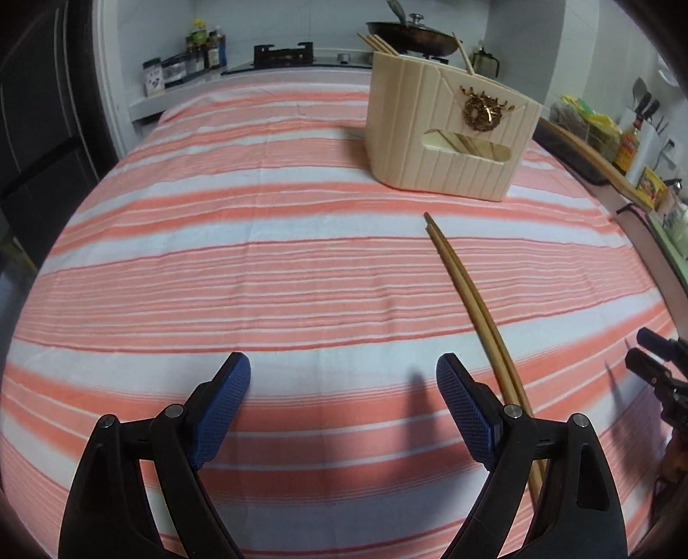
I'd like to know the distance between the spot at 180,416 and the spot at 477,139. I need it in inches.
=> The Euclidean distance from the spot at 180,416 to the spot at 477,139 measures 11 inches.
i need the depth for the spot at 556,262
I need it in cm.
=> From the lens, the spot at 556,262 is about 20 centimeters away.
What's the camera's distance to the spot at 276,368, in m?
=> Looking through the camera, the spot at 276,368 is about 0.13 meters away.
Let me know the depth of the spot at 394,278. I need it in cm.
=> The distance between the lens and the spot at 394,278 is 17 centimeters.
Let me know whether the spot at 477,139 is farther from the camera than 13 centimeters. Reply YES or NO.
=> YES
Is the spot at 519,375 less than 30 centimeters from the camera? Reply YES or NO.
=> YES
